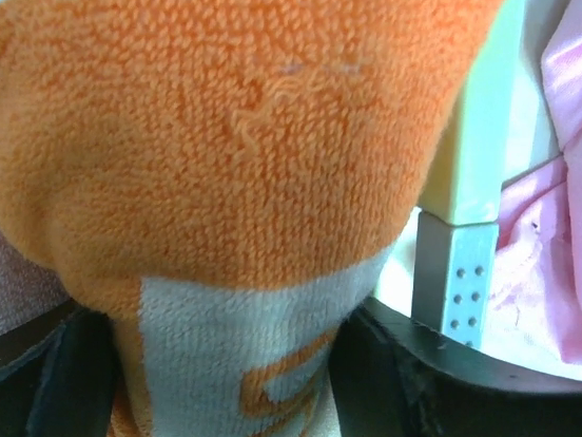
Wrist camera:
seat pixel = No seat in view
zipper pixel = No zipper in view
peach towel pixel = <191, 159>
